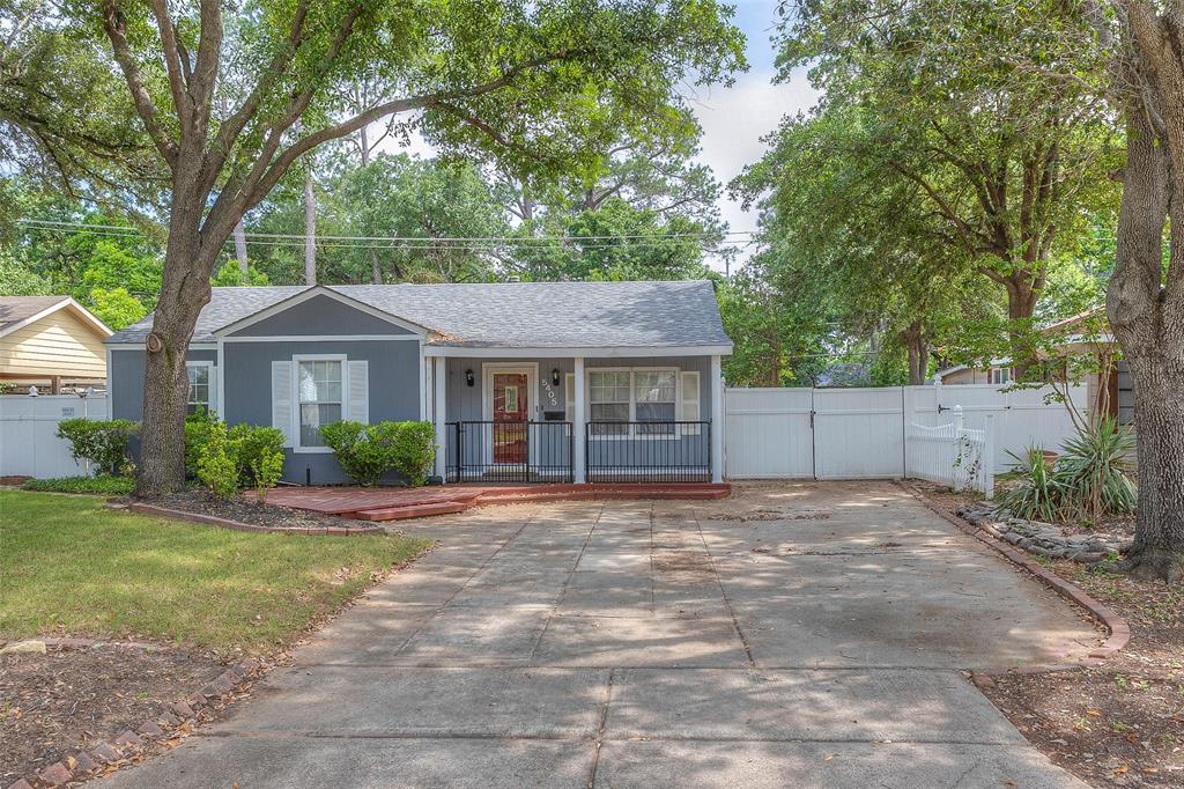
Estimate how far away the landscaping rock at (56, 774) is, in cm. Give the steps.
Opposite edges: (41, 784), (71, 772)
Actual size ~ 14.2 cm
Size in the image = sqrt((71 - 41)**2 + (784 - 772)**2) = 32 px
Focal length ~ 790 px
Depth = focal length * actual size / size in the image = 790 * 14.2 / 32 = 350.6 cm
